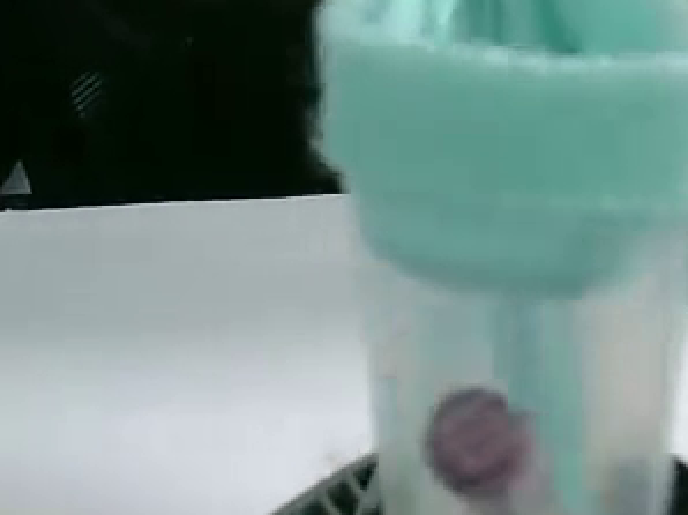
(1) How much distance lies between the spot at pixel column 63, row 77 and the spot at pixel column 84, row 409, point to point? (Unit: cm) A rough figure will do. Leave out the unit.
Solution: 24
(2) Tell me whether the spot at pixel column 63, row 77 is closer to the camera than the spot at pixel column 303, row 312.
Solution: No
(3) The spot at pixel column 294, row 185 nearer to the lens than the spot at pixel column 192, row 430?
Solution: No
